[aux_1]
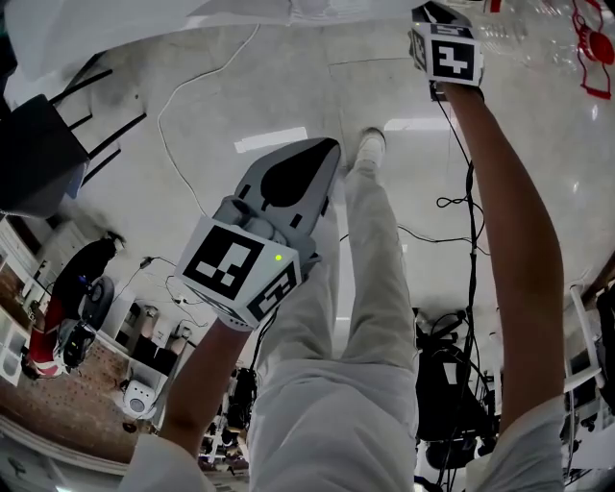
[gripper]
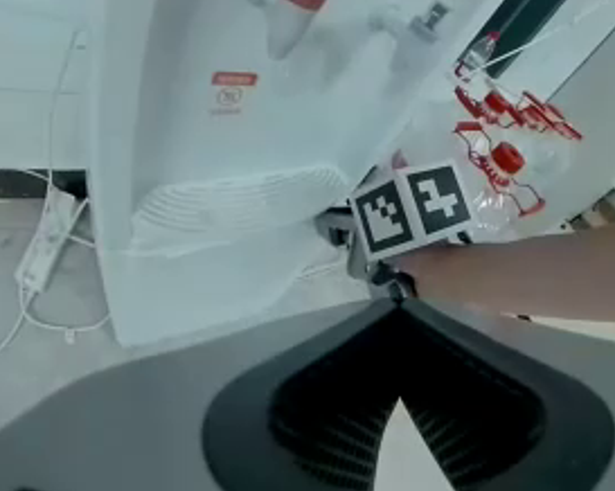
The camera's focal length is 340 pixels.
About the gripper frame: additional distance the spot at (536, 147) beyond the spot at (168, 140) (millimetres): 624
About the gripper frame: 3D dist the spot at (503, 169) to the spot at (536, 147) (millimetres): 530
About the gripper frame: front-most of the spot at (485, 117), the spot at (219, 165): spot at (219, 165)
